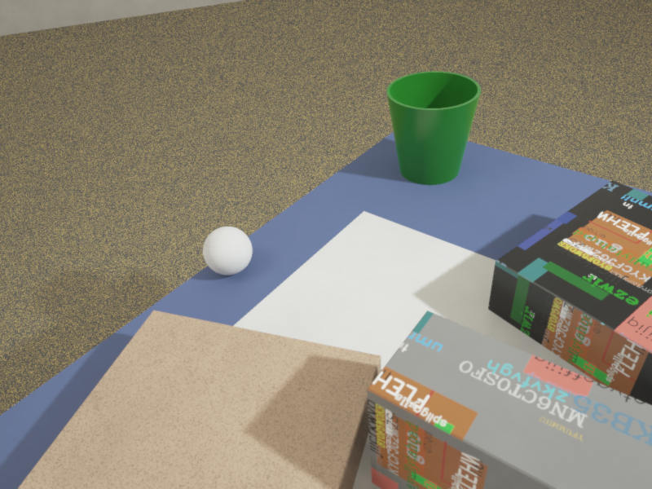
Please report the distance between the lens and the ball at x=227, y=250. Use a full sentence. Seen from the camera, the ball at x=227, y=250 lies at a depth of 45.8 centimetres.
Along the viewing direction, how far away is the surface at x=313, y=345? Use a full sentence. From where the picture was taken, the surface at x=313, y=345 is about 36.7 centimetres away.
Between the surface at x=159, y=375 and the cup at x=432, y=129, which is further from where the shot was taken? Use a full sentence. Of the two, the cup at x=432, y=129 and the surface at x=159, y=375, the farther is the cup at x=432, y=129.
Now find how far the cup at x=432, y=129 is from the ball at x=227, y=250. Use a full sentence. The ball at x=227, y=250 and the cup at x=432, y=129 sit about 22.6 centimetres from each other.
